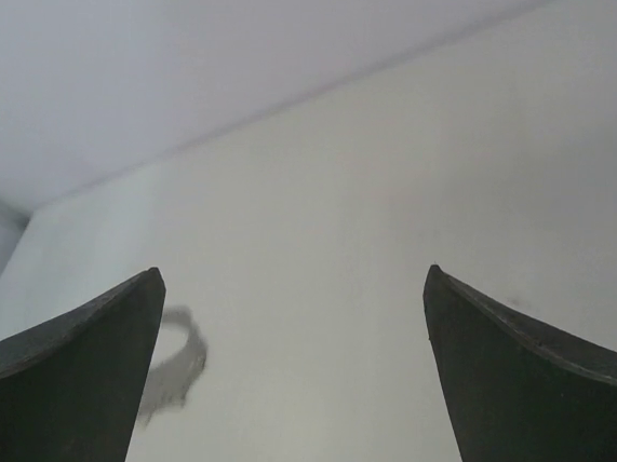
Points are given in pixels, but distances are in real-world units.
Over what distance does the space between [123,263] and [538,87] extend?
0.537m

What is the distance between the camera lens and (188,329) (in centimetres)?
49.2

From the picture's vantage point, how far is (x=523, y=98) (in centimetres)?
43.0

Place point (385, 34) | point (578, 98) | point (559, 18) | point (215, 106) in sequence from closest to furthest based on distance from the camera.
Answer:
point (578, 98) < point (559, 18) < point (385, 34) < point (215, 106)

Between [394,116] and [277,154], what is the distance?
6.17 inches

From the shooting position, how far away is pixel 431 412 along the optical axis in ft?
1.047

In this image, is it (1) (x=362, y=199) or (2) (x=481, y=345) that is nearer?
(2) (x=481, y=345)

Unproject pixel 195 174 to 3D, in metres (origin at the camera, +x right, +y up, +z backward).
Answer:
(-0.164, 0.082, -0.666)

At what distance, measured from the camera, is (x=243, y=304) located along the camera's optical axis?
47.0cm

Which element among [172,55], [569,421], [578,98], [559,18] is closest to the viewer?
[569,421]

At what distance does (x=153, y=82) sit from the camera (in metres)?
0.627

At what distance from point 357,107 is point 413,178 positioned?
0.497 feet

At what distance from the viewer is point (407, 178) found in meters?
0.449

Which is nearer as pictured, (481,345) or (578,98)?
(481,345)

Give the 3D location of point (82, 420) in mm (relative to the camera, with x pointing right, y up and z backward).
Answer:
(-46, -39, -93)

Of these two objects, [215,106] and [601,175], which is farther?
[215,106]

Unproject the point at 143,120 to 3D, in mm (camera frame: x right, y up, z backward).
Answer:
(-246, 164, -683)

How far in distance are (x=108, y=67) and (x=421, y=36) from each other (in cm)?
40.4

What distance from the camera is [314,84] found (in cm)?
60.5

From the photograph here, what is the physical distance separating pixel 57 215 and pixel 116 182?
0.507 feet

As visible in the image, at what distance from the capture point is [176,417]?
0.433 meters

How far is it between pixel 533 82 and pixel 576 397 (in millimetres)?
432

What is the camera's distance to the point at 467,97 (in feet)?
1.536
